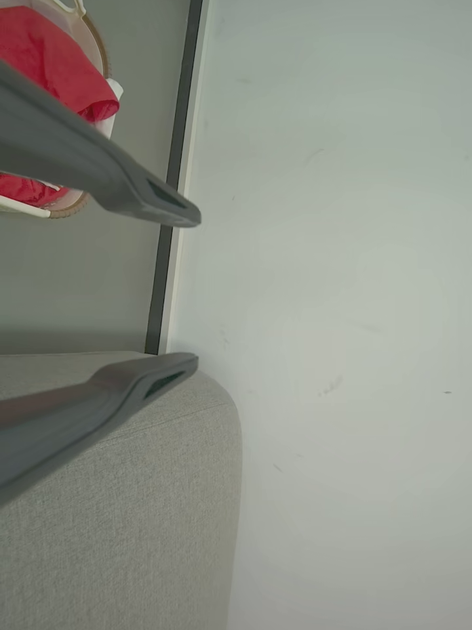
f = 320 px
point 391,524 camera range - 50.9 cm
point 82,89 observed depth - 36.7 cm
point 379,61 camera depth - 56.0 cm
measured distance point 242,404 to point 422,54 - 70.6 cm
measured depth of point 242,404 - 63.6 cm
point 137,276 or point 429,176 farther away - point 137,276
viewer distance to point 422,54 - 52.8 cm
